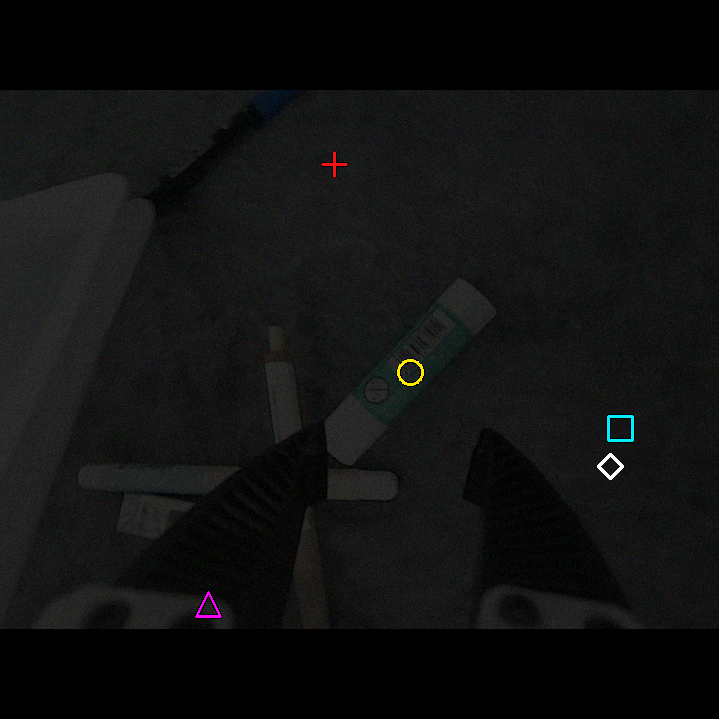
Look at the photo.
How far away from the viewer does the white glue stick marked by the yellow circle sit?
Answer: 18.9 cm
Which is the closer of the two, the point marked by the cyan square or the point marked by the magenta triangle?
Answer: The point marked by the magenta triangle
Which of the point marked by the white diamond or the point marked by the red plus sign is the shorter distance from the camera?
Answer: The point marked by the white diamond
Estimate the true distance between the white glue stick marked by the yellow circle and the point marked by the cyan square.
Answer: 7.8 cm
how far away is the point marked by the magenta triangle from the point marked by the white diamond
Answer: 15.5 cm
